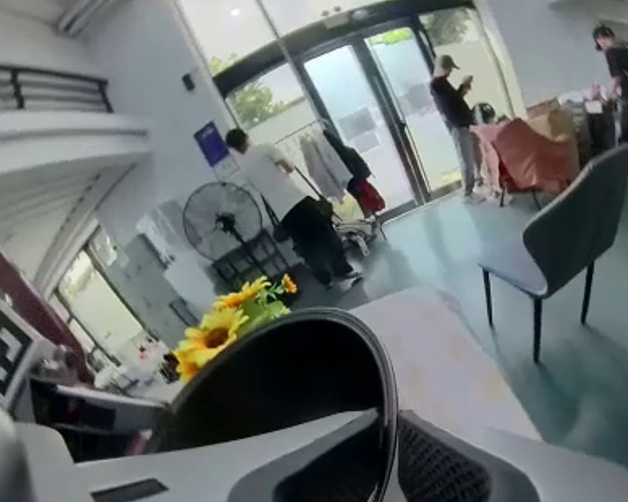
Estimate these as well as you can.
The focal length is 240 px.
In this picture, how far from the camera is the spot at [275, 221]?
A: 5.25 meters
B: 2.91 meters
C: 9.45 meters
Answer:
B: 2.91 meters
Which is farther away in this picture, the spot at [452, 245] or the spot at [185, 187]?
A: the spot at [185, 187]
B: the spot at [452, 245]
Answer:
A: the spot at [185, 187]
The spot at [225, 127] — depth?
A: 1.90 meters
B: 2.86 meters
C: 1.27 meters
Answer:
B: 2.86 meters
